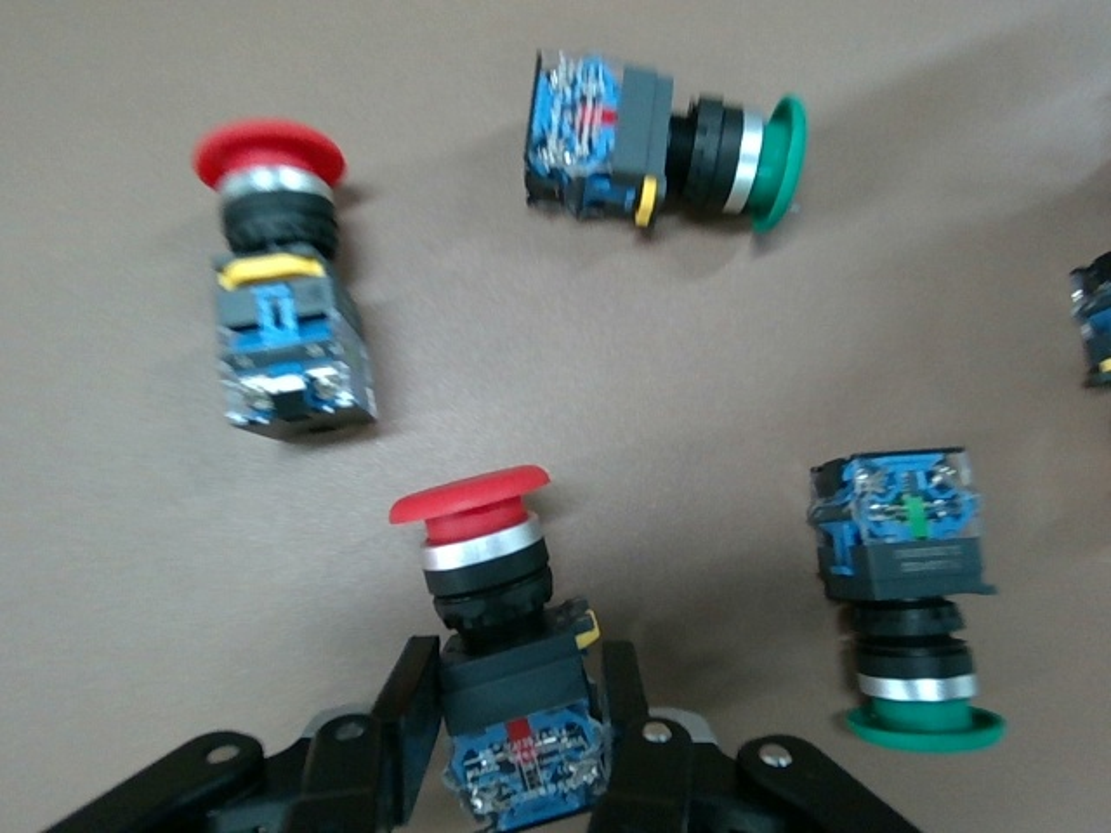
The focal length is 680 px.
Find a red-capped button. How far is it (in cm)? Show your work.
Position in the image: (483, 504)
Endpoints: (464, 479), (478, 534)
Size in the image = √((478 - 464)² + (534 - 479)²) = 57 px
True size ≈ 1.3 cm
Distance from the camera = focal length × true size / size in the image = 680 × 1.3 / 57 = 15.5 cm
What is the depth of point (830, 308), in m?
0.214
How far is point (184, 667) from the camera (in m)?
0.182
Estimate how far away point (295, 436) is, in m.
0.191
